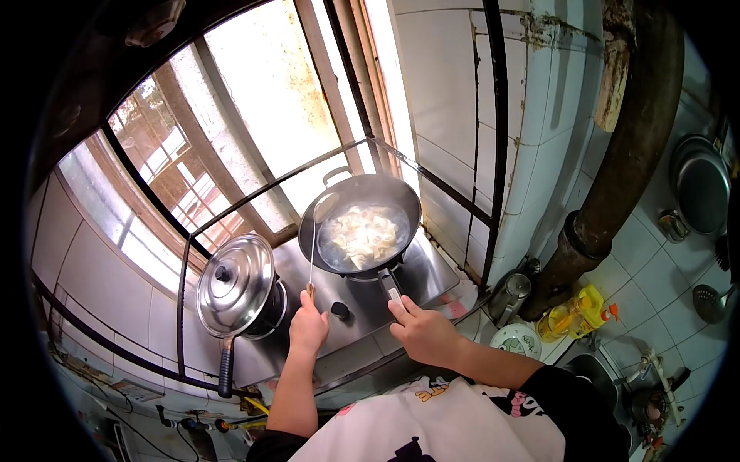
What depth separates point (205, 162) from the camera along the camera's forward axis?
527 millimetres

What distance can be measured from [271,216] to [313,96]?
1.484ft

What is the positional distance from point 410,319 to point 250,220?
2.323 ft

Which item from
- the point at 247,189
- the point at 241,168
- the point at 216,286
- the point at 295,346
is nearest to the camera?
the point at 295,346

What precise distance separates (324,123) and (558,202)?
75.8 centimetres

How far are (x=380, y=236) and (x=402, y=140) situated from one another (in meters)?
0.414

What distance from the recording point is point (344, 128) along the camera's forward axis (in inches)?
29.05

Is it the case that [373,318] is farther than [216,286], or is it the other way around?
[373,318]

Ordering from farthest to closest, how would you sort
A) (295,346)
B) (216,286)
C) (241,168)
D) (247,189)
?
(247,189), (241,168), (216,286), (295,346)

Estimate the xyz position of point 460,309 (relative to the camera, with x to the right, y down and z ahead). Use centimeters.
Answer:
(20.4, 21.9, 61.5)

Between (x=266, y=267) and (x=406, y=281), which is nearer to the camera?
(x=266, y=267)

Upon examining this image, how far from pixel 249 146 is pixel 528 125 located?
69.2cm

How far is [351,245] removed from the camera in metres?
0.628

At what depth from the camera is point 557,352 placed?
0.590 m

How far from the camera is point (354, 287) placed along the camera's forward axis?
701mm

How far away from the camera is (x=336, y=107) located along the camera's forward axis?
2.227ft

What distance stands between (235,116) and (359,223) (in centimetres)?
47.7

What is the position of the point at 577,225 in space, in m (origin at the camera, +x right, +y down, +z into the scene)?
(0.391, -0.011, 0.373)

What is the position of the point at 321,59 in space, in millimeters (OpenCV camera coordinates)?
(-192, -504, 545)

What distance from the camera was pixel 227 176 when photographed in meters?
0.612

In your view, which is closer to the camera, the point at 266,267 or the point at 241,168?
the point at 266,267

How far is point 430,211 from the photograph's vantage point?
758 millimetres

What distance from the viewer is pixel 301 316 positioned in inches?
16.71
